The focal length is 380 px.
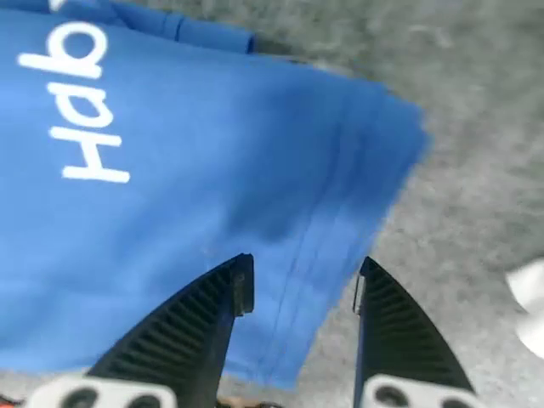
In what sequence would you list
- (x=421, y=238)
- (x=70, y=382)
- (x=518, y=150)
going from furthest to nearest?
(x=421, y=238) > (x=518, y=150) > (x=70, y=382)

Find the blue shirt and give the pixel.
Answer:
(170, 212)

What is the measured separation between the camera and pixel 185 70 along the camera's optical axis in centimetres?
11.1

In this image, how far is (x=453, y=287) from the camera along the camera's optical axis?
0.178 m

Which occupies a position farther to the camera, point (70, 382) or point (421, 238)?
point (421, 238)

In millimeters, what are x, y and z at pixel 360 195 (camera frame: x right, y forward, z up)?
(30, 142, 4)

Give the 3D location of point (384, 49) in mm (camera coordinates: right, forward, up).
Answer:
(32, 117, 47)

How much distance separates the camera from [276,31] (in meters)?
0.116

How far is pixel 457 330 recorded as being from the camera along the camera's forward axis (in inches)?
7.76

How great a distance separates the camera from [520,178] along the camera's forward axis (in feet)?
0.460

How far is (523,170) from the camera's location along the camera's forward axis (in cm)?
13.8

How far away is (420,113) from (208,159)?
72 mm

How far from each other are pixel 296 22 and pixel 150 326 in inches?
3.69

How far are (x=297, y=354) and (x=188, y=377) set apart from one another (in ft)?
0.479

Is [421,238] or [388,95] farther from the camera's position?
[421,238]

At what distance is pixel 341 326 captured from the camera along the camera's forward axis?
20.1cm

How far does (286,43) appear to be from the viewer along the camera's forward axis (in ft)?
0.386

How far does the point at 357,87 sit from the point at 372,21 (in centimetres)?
1.9
